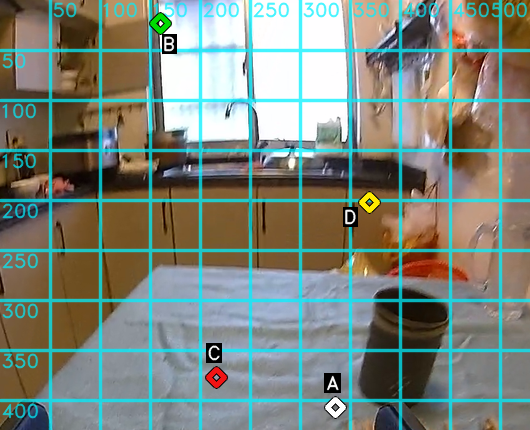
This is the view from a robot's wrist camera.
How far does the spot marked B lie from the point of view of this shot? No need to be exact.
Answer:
About 2.1 m.
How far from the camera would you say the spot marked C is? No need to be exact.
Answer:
About 0.4 m.
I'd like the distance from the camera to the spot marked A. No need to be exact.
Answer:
About 0.3 m.
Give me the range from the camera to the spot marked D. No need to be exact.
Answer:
About 1.6 m.
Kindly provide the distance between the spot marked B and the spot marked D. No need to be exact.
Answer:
About 1.6 m.
